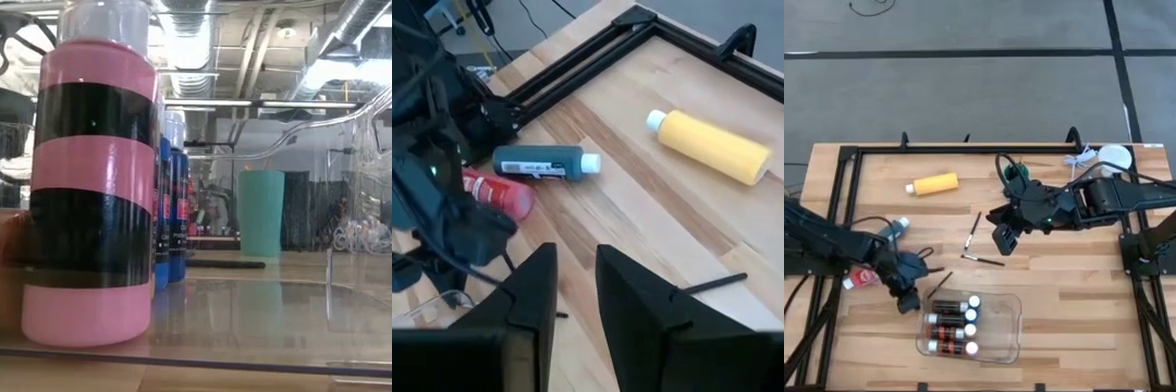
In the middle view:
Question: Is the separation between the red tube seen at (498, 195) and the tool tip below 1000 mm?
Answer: yes

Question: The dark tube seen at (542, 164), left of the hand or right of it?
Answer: left

